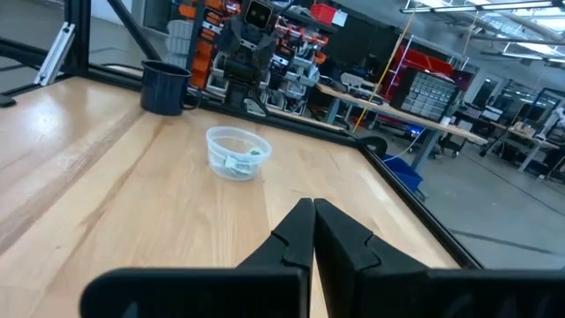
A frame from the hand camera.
How far should the jaws open to grab the black mug? In millimetres, please. Leave out the unit.
81
